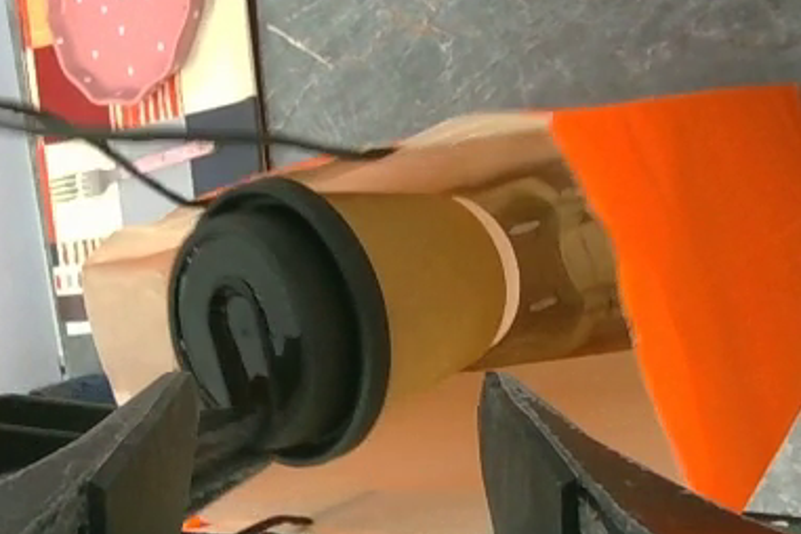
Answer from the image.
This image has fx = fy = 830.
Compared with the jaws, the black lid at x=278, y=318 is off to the left.
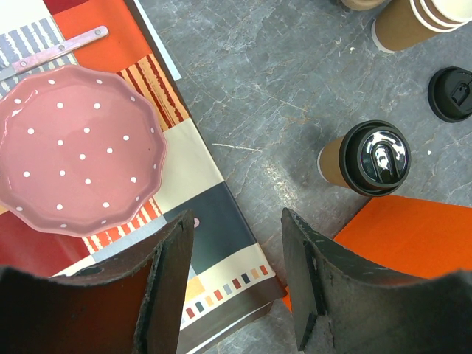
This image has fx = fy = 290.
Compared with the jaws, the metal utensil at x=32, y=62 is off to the left.
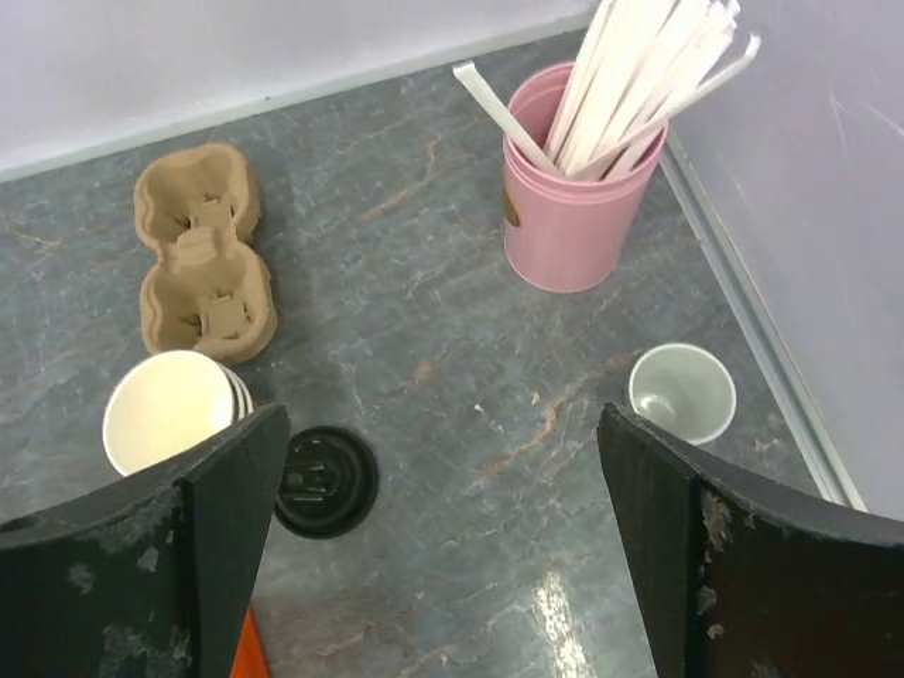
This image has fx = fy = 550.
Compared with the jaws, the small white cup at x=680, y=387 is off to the right.
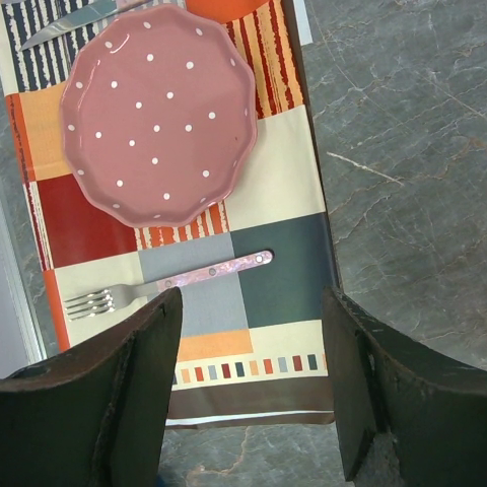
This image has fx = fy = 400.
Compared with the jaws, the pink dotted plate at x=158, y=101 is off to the left.
